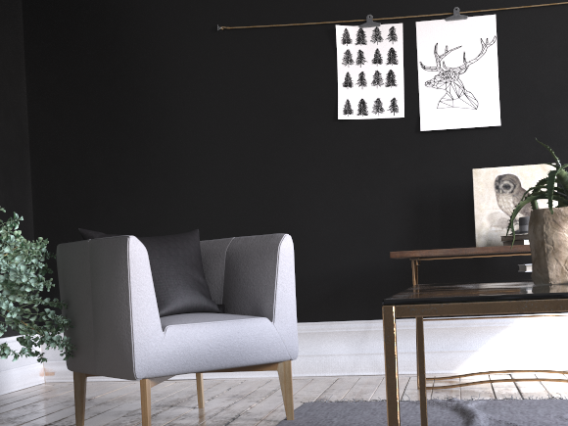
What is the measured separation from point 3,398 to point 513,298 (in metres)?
3.90

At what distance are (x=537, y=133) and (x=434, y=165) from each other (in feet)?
1.98

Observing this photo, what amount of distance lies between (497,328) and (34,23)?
11.4 ft

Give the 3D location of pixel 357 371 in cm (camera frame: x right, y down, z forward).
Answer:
(44, 95, 513)

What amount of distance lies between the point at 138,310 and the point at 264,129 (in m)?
2.37

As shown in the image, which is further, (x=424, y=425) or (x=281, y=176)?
(x=281, y=176)

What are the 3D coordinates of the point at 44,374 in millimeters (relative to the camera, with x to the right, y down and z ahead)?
(-1546, 1041, 5518)

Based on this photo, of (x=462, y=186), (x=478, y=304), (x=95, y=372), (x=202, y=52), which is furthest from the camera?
(x=202, y=52)

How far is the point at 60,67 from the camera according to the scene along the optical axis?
5657 mm

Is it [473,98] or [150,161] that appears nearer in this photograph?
[473,98]

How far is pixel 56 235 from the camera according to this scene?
18.4 feet

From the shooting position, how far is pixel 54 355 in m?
5.53

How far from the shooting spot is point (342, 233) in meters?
5.24

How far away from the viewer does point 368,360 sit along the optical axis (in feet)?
16.8

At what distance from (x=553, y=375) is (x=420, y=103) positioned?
1740 millimetres

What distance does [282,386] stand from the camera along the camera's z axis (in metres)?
3.63

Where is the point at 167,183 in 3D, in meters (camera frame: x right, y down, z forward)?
(-0.73, -0.18, 5.47)

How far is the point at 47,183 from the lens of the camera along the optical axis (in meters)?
5.63

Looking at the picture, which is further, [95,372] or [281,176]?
[281,176]

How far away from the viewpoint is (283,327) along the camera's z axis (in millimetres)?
3618

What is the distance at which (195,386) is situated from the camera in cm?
497

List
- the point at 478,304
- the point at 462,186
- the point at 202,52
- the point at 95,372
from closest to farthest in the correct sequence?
the point at 478,304 < the point at 95,372 < the point at 462,186 < the point at 202,52

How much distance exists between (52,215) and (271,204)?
1.45 m
